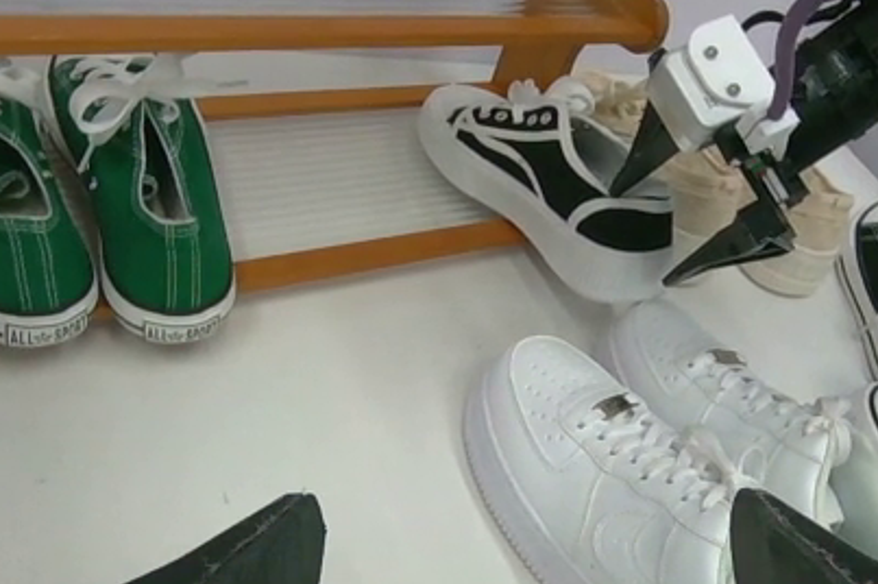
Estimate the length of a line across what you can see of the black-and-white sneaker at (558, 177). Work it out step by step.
Actual size ≈ 9.1 cm
Edge pixels: (517, 225), (605, 126)
Size in pixels = √((605 - 517)² + (225 - 126)²) = 132 px
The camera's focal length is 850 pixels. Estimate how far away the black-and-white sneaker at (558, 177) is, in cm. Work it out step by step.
Depth = focal length · actual size / size in pixels = 850 · 9.1 / 132 = 58.6 cm
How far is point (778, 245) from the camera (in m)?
0.483
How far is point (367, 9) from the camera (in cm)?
57.3
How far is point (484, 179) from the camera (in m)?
0.604
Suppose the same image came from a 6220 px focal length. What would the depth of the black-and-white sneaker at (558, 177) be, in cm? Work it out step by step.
Depth = focal length · actual size / size in pixels = 6220 · 9.1 / 132 = 428.8 cm
